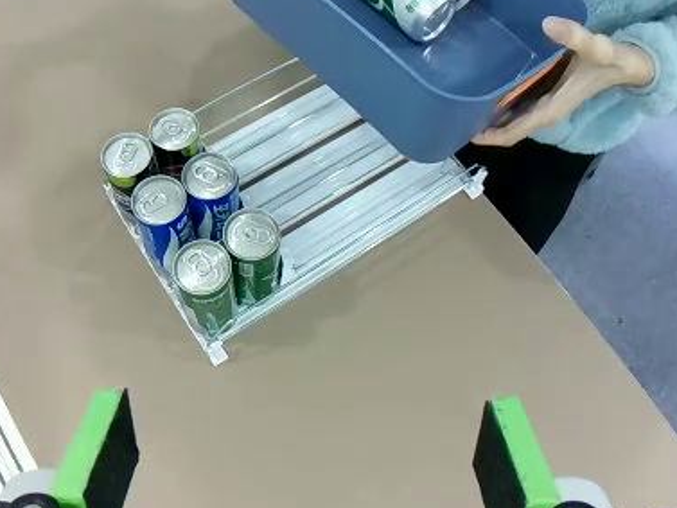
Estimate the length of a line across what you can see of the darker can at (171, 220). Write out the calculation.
Real span ≈ 4.4 cm
Edges: (141, 227), (189, 217)
Span in the image = √((189 - 141)² + (227 - 217)²) = 49 px
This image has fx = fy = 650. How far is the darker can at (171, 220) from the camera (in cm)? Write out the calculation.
Depth = focal length · real span / span in the image = 650 · 4.4 / 49 = 58.4 cm
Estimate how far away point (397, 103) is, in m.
0.467
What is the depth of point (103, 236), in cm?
72.0
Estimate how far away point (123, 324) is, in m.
0.677
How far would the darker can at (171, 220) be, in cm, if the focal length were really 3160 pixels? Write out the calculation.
Depth = focal length · real span / span in the image = 3160 · 4.4 / 49 = 283.8 cm
